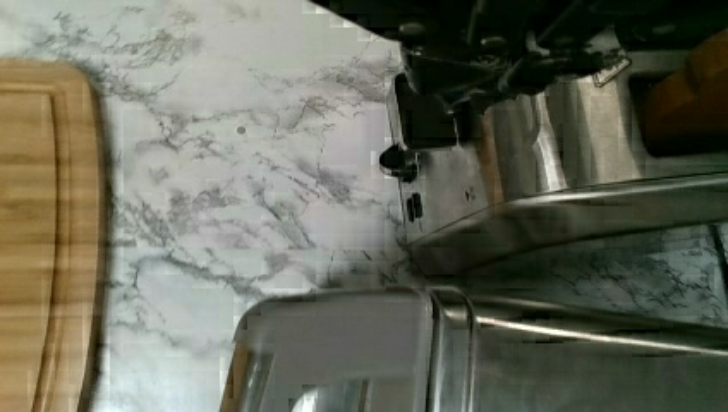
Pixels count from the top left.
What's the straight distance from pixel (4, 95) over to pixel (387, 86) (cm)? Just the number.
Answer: 26.3
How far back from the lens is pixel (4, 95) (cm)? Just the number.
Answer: 34.7
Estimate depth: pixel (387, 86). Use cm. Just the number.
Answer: 41.7
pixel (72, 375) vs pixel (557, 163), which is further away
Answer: pixel (72, 375)
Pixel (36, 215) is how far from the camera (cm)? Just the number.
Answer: 33.6
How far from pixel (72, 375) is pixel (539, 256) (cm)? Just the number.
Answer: 33.1
